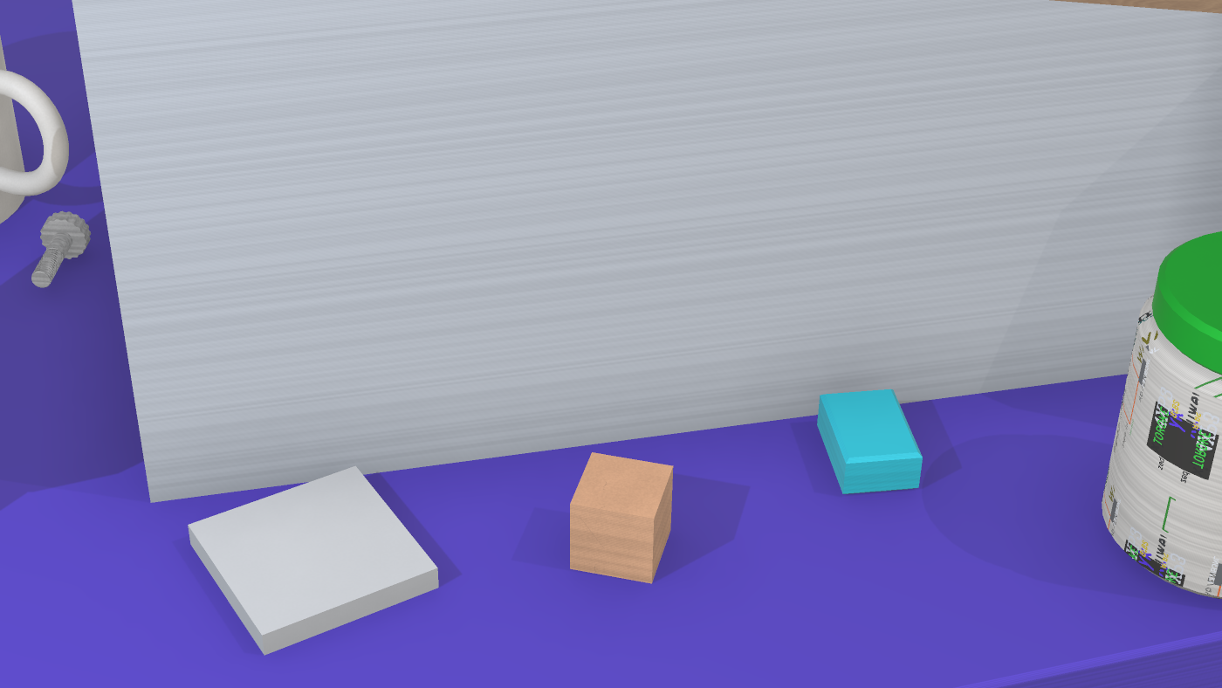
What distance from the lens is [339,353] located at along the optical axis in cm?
67.2

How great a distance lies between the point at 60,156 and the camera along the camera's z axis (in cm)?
80.6

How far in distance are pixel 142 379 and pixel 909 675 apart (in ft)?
0.884

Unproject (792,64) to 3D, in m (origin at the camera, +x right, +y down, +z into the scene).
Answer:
(0.059, -0.092, 0.647)

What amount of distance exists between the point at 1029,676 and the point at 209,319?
0.950ft

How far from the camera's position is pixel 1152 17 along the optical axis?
2.194 feet

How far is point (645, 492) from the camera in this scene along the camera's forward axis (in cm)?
65.3

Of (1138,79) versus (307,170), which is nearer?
(307,170)

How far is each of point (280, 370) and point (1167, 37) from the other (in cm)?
32.3

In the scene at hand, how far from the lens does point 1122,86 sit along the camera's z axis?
68.2 centimetres

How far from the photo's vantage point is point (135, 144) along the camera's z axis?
0.610 metres

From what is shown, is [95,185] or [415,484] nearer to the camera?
[415,484]

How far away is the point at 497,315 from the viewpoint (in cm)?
67.7

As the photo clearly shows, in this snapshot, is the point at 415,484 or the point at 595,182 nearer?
the point at 595,182

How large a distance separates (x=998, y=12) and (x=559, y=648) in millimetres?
253

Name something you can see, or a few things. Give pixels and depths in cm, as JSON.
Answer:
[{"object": "bolt", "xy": [59, 244], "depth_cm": 80.1}, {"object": "cube", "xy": [621, 517], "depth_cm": 64.5}]

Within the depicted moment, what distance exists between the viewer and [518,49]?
621mm

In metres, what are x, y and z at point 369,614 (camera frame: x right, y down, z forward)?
(-0.079, 0.088, 0.644)
